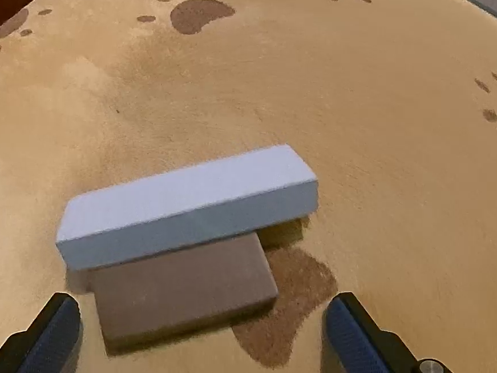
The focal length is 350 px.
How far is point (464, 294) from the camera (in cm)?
11.2
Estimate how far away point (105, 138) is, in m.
0.160
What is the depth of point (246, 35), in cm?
18.8
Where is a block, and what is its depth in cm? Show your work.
Location: (243, 193)
Edges: (56, 237), (315, 176)
Size in the image = √((315 - 56)² + (237 - 176)²) = 266 px
Physical size ≈ 9.0 cm
Depth = focal length · physical size / size in the image = 350 · 9.0 / 266 = 11.8 cm
